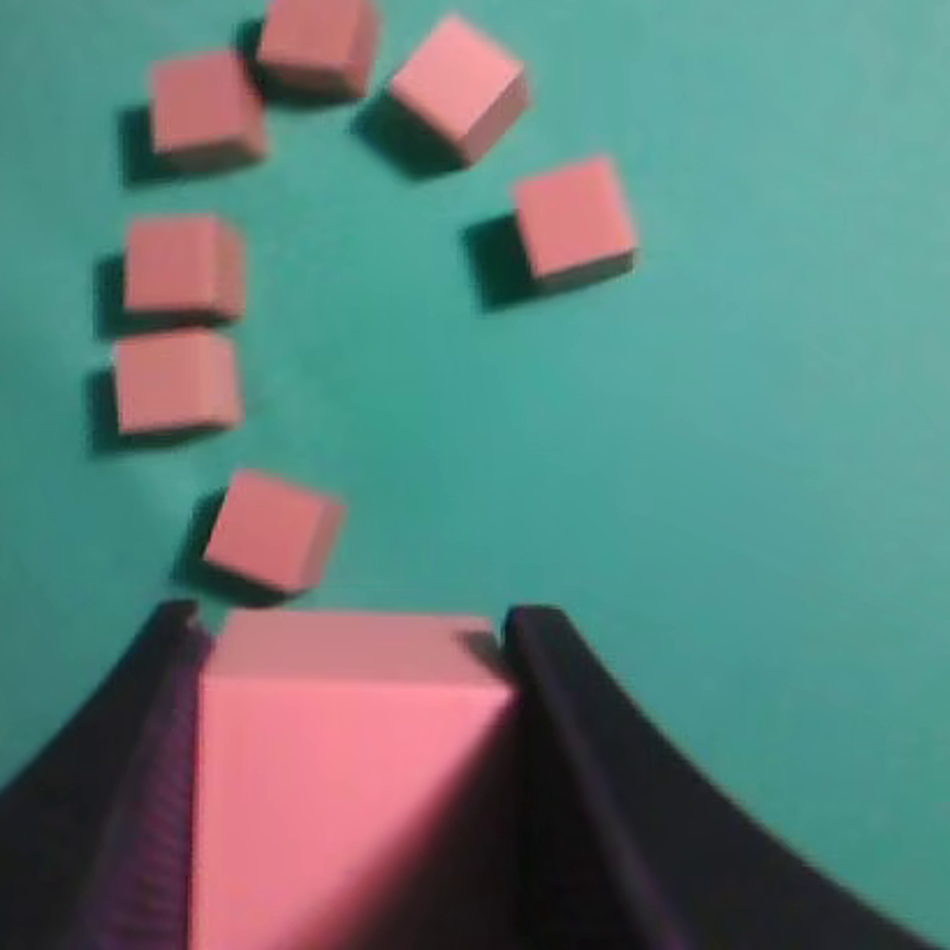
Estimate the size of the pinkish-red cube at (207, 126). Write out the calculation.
Real span ≈ 3.8 cm
Edge pixels: (195, 54), (214, 168)
Span in pixels = √((214 - 195)² + (168 - 54)²) = 116 px
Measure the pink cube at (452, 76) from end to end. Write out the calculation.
Real span ≈ 3.8 cm
Edge pixels: (420, 47), (508, 126)
Span in pixels = √((508 - 420)² + (126 - 47)²) = 118 px
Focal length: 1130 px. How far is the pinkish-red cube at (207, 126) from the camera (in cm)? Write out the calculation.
Depth = focal length × real span / span in pixels = 1130 × 3.8 / 116 = 37.0 cm
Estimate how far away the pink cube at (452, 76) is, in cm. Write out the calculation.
Depth = focal length × real span / span in pixels = 1130 × 3.8 / 118 = 36.4 cm
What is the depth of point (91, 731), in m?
0.09
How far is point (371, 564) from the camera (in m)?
0.37
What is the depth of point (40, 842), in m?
0.07
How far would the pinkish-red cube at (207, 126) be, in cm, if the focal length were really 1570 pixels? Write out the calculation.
Depth = focal length × real span / span in pixels = 1570 × 3.8 / 116 = 51.4 cm
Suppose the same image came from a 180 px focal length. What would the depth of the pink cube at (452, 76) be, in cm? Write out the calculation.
Depth = focal length × real span / span in pixels = 180 × 3.8 / 118 = 5.8 cm
